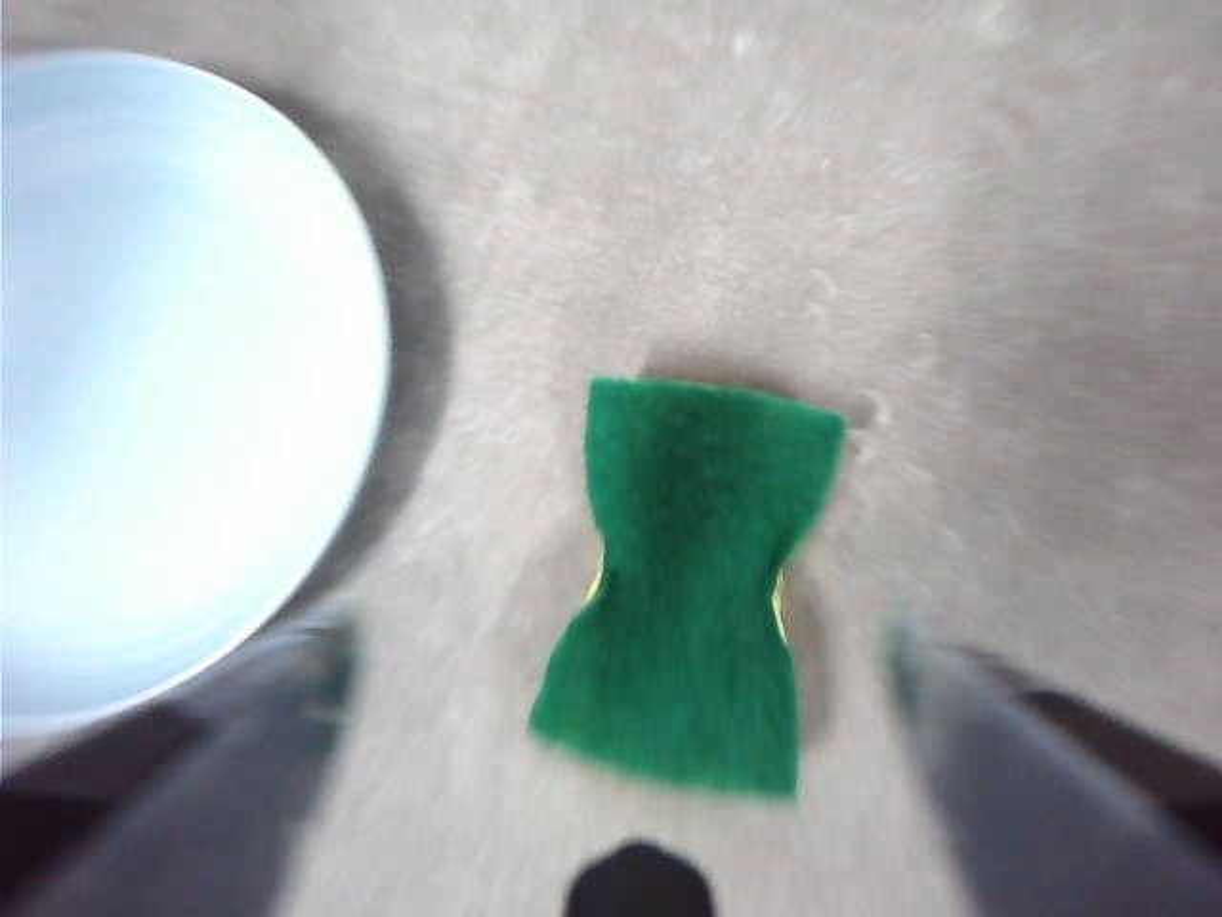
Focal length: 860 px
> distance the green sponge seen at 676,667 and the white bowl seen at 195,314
The distance is about 7 inches.
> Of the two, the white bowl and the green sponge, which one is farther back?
My answer is the white bowl.
